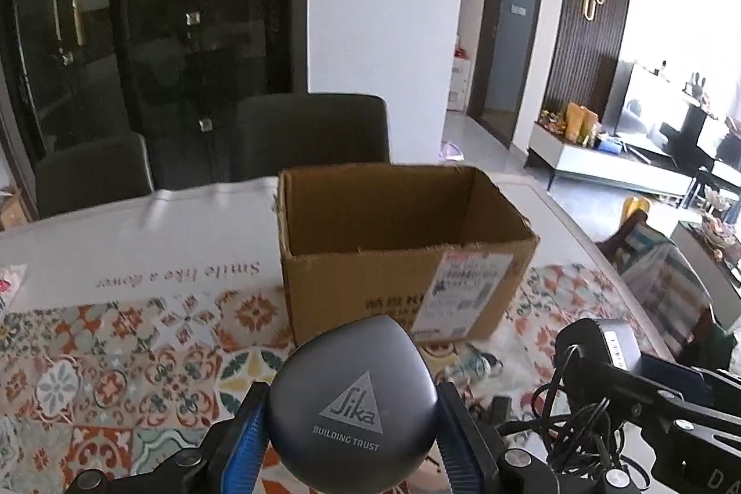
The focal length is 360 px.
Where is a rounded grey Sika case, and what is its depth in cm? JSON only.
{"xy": [353, 410], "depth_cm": 8.6}
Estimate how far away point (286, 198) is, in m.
0.375
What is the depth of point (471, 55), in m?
2.755
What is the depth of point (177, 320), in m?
0.401
